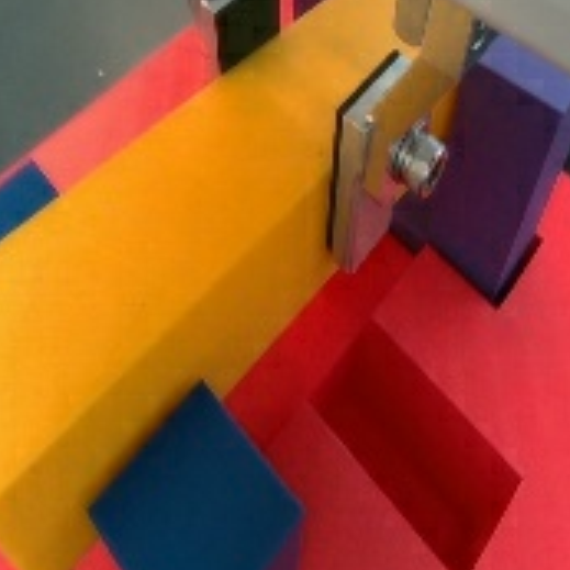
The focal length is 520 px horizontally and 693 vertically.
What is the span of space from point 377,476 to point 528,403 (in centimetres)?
5.9

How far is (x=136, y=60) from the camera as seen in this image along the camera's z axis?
310mm

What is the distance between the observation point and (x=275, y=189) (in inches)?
4.48

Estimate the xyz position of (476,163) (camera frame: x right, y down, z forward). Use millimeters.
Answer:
(61, -29, 165)

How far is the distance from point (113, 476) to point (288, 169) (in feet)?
0.202

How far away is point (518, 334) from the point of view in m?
0.182

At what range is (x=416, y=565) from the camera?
14.9 centimetres

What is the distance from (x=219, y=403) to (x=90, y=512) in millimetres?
30

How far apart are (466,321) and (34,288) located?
0.467 feet

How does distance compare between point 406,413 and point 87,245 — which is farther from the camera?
point 406,413

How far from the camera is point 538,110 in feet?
0.465

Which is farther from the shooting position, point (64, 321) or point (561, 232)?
point (561, 232)

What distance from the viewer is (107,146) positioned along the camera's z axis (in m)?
0.211

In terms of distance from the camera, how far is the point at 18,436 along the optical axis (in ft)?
0.275

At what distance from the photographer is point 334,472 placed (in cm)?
15.9

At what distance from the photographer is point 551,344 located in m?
0.181

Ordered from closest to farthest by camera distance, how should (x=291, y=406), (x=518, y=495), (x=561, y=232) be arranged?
(x=518, y=495), (x=291, y=406), (x=561, y=232)

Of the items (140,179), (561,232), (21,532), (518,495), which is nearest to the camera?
(21,532)

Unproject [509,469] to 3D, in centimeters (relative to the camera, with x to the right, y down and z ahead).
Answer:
(7.1, 4.4, 16.4)

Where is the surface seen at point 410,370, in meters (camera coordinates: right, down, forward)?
(0.043, 0.022, 0.180)

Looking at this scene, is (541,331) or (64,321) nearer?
(64,321)

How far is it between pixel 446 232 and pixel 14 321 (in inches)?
5.75

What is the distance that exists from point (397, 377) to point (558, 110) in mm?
84
